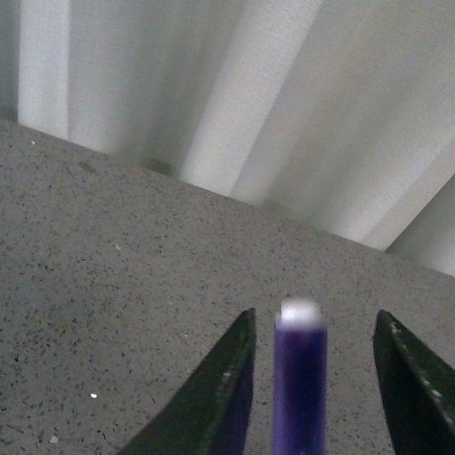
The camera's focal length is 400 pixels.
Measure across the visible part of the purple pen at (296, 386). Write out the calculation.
Actual span ~ 1.4 cm
Edges: (274, 386), (324, 387)
Apparent span = sqrt((324 - 274)**2 + (387 - 386)**2) = 50 px
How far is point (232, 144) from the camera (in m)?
0.339
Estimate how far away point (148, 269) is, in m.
0.278
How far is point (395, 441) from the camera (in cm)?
8.7
